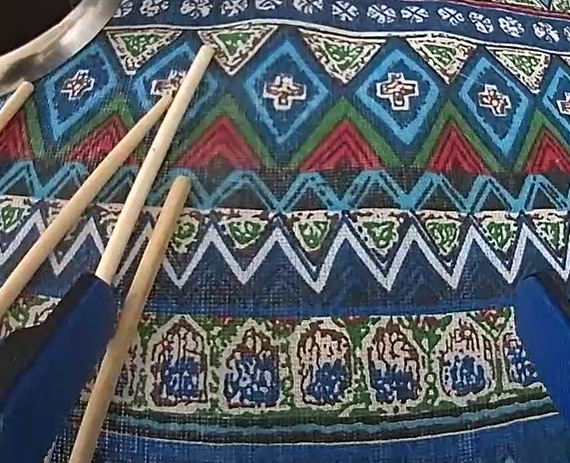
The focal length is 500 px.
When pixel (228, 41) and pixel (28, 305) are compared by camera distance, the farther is pixel (228, 41).
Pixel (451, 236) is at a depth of 14 cm.
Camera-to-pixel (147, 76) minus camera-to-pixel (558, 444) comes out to 5 cm.
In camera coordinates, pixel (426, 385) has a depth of 12 cm.
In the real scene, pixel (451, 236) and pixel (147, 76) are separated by 11 cm, point to point.
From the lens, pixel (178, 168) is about 14 cm away.
